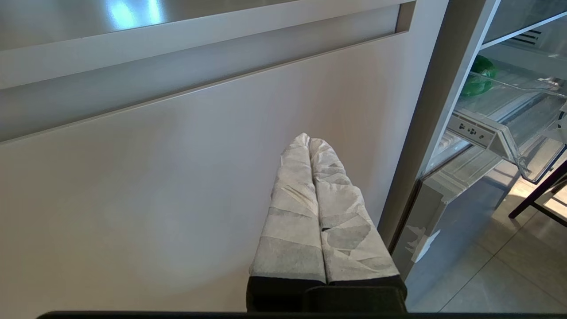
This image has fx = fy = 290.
Looking through the camera, pixel (262,123) is about 28 centimetres away.
The camera sees pixel (117,278) at a depth of 28 centimetres.
Checking pixel (518,223) against pixel (250,210), the farther from the camera turns out to be pixel (518,223).
Pixel (117,278) and pixel (312,124) are 25 centimetres apart.
